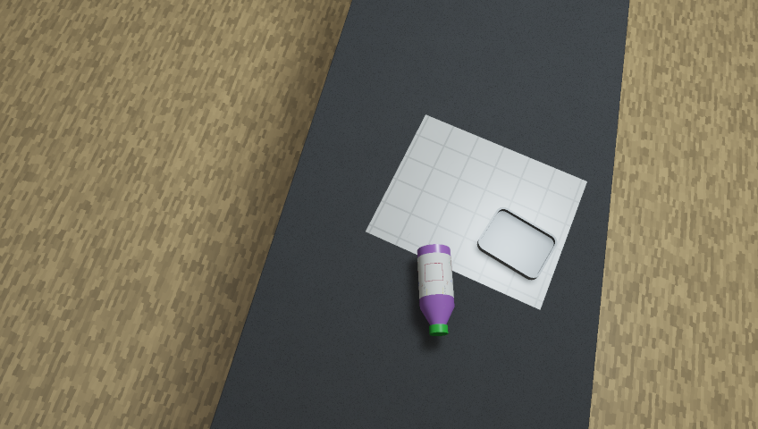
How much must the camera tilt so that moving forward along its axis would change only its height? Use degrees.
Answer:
24
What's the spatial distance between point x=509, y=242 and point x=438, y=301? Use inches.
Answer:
7.6
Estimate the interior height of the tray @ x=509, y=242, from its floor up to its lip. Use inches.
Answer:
0.3
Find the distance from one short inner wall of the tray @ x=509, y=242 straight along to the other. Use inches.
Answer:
4.5
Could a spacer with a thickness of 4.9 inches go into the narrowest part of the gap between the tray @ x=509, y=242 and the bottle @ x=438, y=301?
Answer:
No
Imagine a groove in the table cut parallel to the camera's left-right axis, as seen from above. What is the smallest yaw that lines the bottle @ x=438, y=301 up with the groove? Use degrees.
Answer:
89
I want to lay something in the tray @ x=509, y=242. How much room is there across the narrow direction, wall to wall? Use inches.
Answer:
3.4
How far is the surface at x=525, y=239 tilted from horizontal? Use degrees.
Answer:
0
